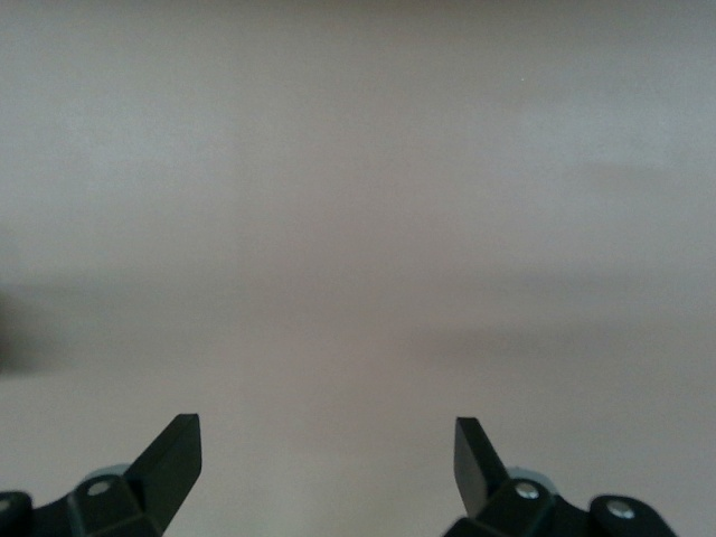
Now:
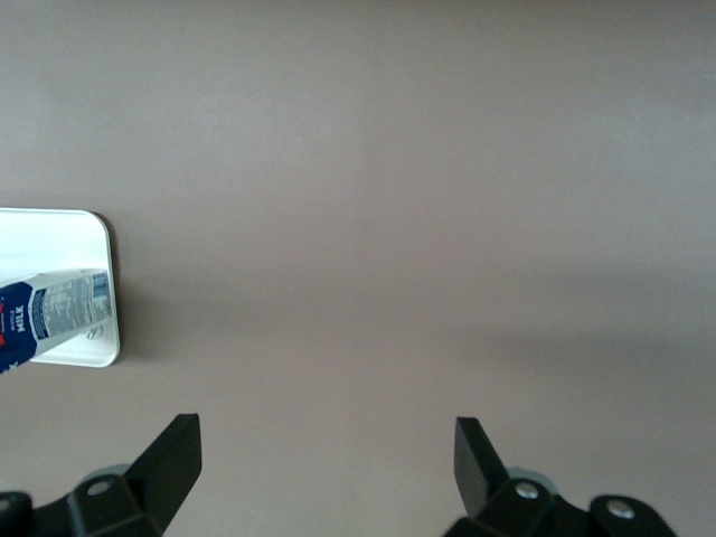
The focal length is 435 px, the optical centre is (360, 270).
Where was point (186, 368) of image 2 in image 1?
[74, 376]
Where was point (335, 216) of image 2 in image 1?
[213, 211]
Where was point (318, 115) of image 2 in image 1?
[187, 115]
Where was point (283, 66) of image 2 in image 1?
[148, 68]
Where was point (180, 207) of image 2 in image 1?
[53, 211]
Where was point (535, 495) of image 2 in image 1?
on the gripper
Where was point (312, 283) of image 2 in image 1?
[197, 277]
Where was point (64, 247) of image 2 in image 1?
out of view
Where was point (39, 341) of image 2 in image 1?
out of view
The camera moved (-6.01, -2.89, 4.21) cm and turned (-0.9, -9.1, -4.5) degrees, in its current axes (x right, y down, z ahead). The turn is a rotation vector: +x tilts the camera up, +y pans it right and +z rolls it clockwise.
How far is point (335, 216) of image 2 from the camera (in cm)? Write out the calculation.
Same point in image 1: (213, 211)
Lens distortion: small
Corrected for the turn = (213, 211) rotated by (0.9, 9.1, 4.5) degrees = (291, 198)
Shift in x = 291 - 335 = -44 px
Pixels from centre = 291 - 360 = -69 px
Depth = (focal length * move right - pixels from centre * move ahead) / shift = (435 * (-6.01) - (-69) * 4.21) / (-44) = (-2614.35 - (-290.49)) / (-44) = -2323.86 / (-44) = 52.8 cm
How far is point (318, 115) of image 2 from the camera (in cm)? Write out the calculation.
Same point in image 1: (187, 115)
Lens distortion: small
Corrected for the turn = (187, 115) rotated by (0.9, 9.1, 4.5) degrees = (274, 105)
Shift in x = 274 - 318 = -44 px
Pixels from centre = 274 - 360 = -86 px
Depth = (focal length * move right - pixels from centre * move ahead) / shift = (435 * (-6.01) - (-86) * 4.21) / (-44) = (-2614.35 - (-362.06)) / (-44) = -2252.29 / (-44) = 51.2 cm
